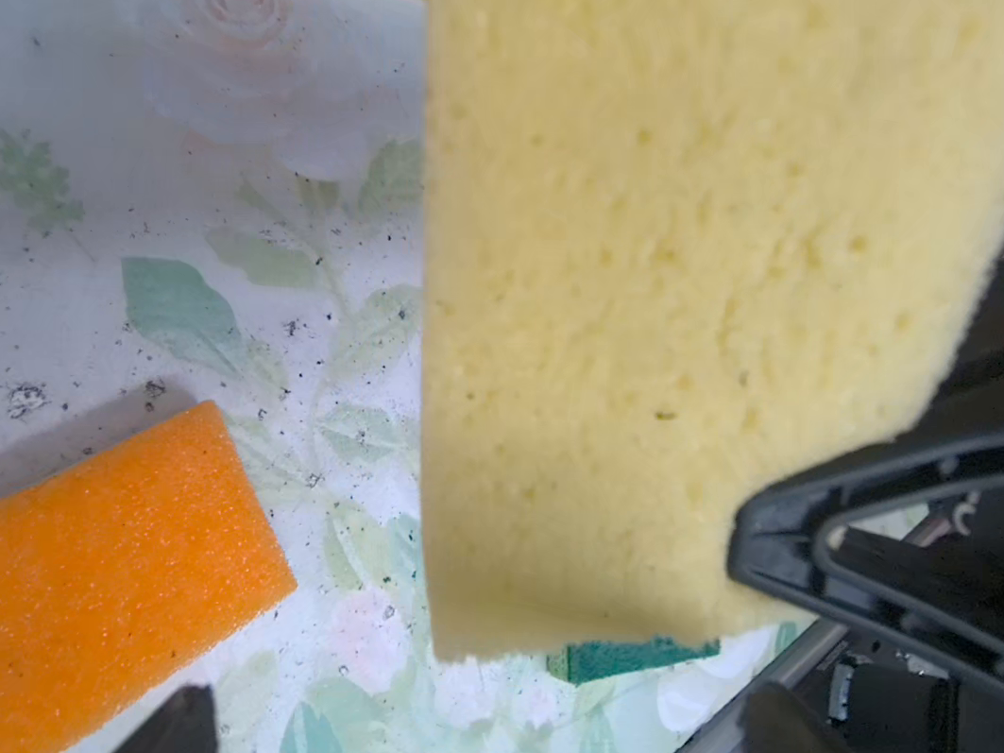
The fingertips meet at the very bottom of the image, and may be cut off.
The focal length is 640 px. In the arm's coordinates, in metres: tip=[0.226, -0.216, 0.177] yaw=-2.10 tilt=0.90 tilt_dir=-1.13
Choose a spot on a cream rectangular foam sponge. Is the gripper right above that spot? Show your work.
Cream rectangular foam sponge: pixel (761, 18)
Going straight down, the gripper lands at: (214, 619)
Offset right in the picture ~ -0.007 m (measured in the arm's xy plane; from this camera angle, the point appears right of the landing spot)
Offset up in the picture ~ 0.072 m
Picture right, in the arm's axes = (cos(yaw), sin(yaw)) = (cos(-2.10), sin(-2.10)) = (-0.505, -0.863)
Picture up, in the arm's axes = (-sin(yaw), cos(yaw)) = (0.863, -0.505)
Move = offset right * picture right + offset up * picture up = -0.007 * (-0.505, -0.863) + 0.072 * (0.863, -0.505) = (0.066, -0.030) m
Target = tip + move = (0.226, -0.216) + (0.066, -0.030) = (0.292, -0.246) m
Length of the move = sqrt(0.066**2 + (-0.030)**2) = 0.072 m
Lined up (within 0.02 m)? 0.072 >= 0.02, so no
